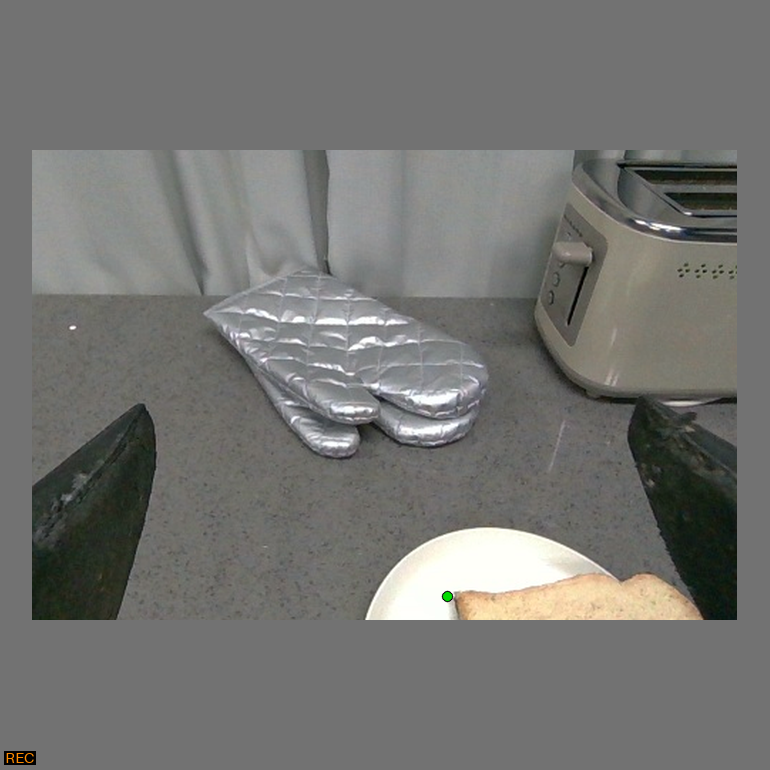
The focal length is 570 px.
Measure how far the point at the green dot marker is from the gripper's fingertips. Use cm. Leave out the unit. 31.8
